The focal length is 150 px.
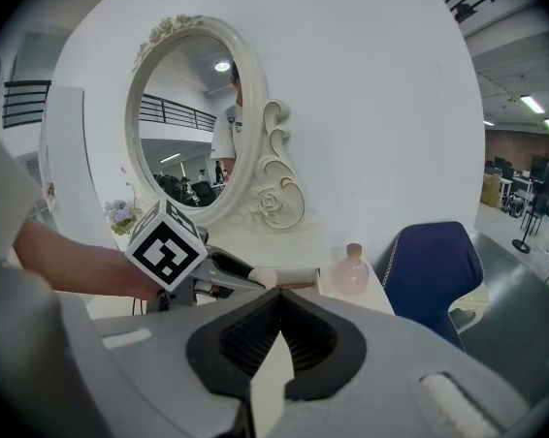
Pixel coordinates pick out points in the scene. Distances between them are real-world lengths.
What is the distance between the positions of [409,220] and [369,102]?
35.5cm

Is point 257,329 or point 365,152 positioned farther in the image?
point 365,152

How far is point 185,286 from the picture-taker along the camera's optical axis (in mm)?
145

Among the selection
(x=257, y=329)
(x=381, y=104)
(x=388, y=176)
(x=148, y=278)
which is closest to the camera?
(x=257, y=329)

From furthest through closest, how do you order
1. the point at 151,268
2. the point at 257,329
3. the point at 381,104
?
the point at 381,104 → the point at 151,268 → the point at 257,329

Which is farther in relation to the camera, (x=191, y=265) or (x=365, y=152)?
(x=365, y=152)

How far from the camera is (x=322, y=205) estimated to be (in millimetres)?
383

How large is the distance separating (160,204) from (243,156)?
22.5 cm

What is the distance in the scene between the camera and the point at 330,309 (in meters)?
0.072

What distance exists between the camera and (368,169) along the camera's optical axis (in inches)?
12.77

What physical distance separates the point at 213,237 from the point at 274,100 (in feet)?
1.336

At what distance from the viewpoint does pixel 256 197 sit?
0.365m

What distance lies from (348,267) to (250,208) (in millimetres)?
272

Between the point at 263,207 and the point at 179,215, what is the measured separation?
0.211 meters

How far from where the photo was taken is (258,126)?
0.287m

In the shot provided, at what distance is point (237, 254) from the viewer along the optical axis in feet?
1.140

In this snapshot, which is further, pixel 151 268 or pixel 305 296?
pixel 151 268

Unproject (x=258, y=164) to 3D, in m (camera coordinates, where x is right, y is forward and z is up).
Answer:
(-0.037, 0.325, 0.126)

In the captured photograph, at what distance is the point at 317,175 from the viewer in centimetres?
35.5

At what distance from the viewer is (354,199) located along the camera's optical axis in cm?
36.1

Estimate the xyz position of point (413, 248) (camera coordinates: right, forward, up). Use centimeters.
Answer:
(41.7, 33.1, -9.0)

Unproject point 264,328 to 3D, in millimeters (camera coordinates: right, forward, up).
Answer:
(-7, 81, -71)

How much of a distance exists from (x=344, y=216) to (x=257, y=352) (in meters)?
0.385
